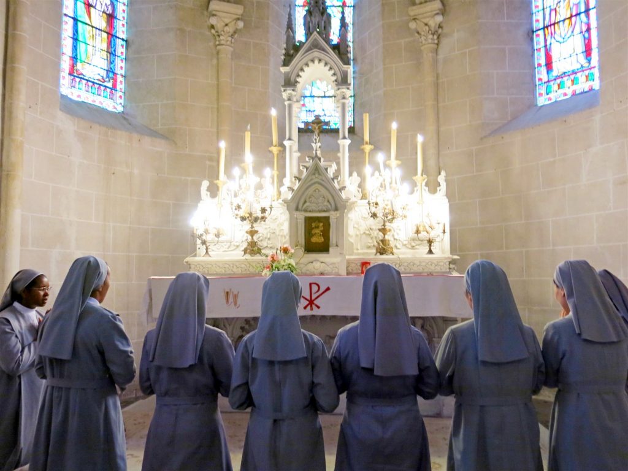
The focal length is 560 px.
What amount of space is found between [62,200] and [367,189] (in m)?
4.09

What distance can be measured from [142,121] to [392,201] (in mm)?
4691

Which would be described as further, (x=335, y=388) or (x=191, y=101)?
(x=191, y=101)

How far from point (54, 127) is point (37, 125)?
279mm

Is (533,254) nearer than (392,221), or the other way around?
(392,221)

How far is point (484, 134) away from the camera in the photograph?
8.97 meters

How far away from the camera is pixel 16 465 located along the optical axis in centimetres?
401

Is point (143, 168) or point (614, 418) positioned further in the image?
point (143, 168)

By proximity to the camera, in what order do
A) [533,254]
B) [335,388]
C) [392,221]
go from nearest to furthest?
[335,388], [392,221], [533,254]

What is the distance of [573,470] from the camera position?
10.1ft

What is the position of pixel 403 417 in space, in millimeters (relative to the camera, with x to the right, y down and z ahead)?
(477, 972, 3016)

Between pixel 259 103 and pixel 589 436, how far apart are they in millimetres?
7947

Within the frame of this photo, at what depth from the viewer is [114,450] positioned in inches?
131

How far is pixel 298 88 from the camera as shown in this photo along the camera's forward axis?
7617 millimetres

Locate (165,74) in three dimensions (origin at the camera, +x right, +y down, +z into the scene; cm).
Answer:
(-245, -266, 931)

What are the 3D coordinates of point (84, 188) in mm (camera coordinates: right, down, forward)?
(-3214, -657, 7898)

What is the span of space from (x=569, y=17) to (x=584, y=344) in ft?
23.6

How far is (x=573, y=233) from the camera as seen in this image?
7.71 metres

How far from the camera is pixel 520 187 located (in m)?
8.42

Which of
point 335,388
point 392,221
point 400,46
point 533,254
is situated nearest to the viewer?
point 335,388

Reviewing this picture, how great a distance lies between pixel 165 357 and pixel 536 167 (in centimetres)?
676

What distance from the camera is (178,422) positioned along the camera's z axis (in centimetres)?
314

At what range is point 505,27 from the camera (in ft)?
29.8
